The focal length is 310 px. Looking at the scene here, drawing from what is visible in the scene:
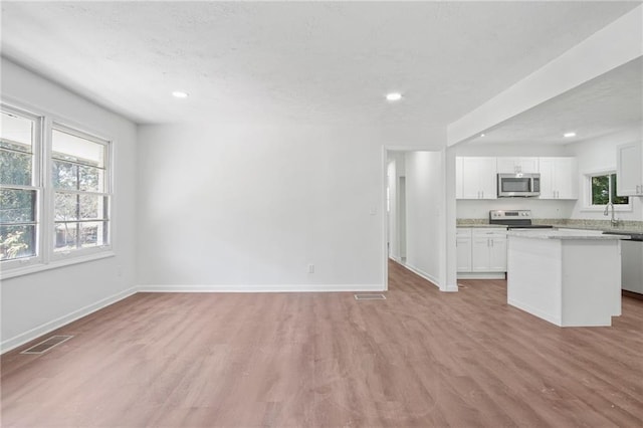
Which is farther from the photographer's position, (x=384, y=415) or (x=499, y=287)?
(x=499, y=287)

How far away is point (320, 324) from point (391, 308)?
1.02 m

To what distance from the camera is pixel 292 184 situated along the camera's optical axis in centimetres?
470

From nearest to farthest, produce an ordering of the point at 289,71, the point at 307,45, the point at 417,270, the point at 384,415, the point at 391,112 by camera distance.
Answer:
the point at 384,415, the point at 307,45, the point at 289,71, the point at 391,112, the point at 417,270

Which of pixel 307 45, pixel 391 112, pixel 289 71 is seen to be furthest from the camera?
pixel 391 112

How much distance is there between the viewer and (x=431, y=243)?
5355mm

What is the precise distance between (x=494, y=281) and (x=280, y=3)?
17.5 ft

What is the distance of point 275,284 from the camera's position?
4.68 meters

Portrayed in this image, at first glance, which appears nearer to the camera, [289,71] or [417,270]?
[289,71]

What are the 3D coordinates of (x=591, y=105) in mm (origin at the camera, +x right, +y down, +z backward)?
(3334, -1335, -3848)

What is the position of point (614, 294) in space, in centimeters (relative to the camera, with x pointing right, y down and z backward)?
(308, 85, -328)

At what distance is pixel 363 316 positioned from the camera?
3549 millimetres

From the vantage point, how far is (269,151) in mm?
4680

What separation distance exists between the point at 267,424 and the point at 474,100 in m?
3.76

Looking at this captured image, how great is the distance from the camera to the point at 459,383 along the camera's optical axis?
2.16 meters

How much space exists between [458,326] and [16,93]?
472 centimetres

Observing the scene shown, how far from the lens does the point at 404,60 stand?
2.66m

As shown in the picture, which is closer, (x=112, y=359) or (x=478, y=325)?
(x=112, y=359)

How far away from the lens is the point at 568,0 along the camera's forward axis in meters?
1.90

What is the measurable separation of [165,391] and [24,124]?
279 cm

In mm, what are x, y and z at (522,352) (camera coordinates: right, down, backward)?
(1717, 1178, -2654)

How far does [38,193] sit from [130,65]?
5.02ft

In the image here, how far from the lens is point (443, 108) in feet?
12.7
